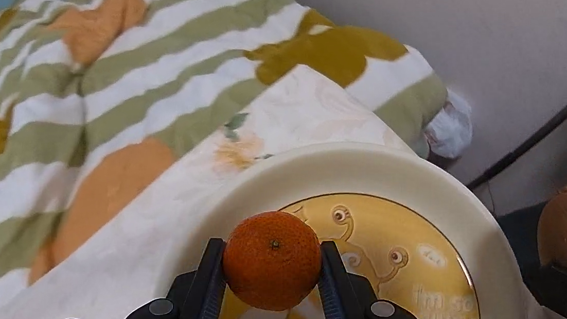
Say the depth of the striped floral blanket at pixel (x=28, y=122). Measure in mm. Leave out the unit. Answer: 344
Let's figure out how wide the tangerine is. Measure in mm. Leave out the unit. Answer: 33
Straight-line distance, the striped floral blanket at pixel (x=28, y=122) to the tangerine at pixel (x=270, y=253), in mm? Leave out the unit. Answer: 433
Range to the tangerine, in mm? Leave out the unit. Answer: 98
